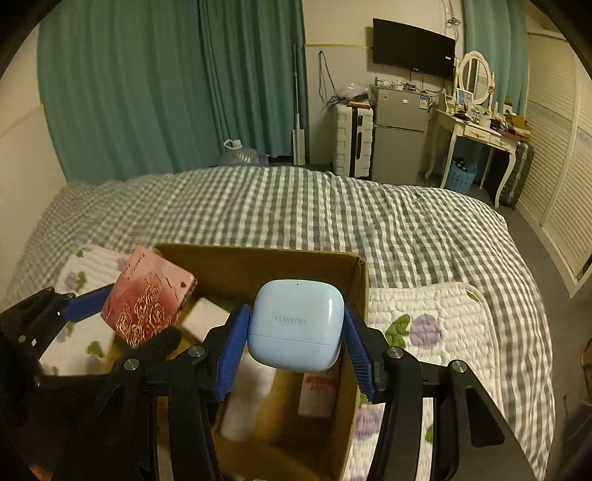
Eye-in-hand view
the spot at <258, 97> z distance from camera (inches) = 70.0
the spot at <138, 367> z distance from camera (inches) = 2.4
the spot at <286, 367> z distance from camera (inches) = 4.0
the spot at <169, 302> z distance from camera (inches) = 5.3
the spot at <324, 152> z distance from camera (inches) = 80.9
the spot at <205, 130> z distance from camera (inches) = 71.3
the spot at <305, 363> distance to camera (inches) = 3.9
